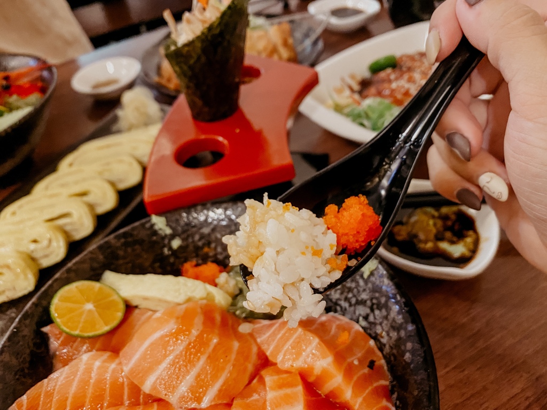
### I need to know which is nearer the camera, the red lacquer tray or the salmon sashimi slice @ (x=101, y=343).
Of the red lacquer tray and the salmon sashimi slice @ (x=101, y=343), the shallower in depth is the salmon sashimi slice.

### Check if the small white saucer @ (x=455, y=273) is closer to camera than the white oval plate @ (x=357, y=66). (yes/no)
yes

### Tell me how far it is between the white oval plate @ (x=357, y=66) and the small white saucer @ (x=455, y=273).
Straight-line distance, the white oval plate @ (x=357, y=66) to the small white saucer @ (x=455, y=273): 30.7 cm.

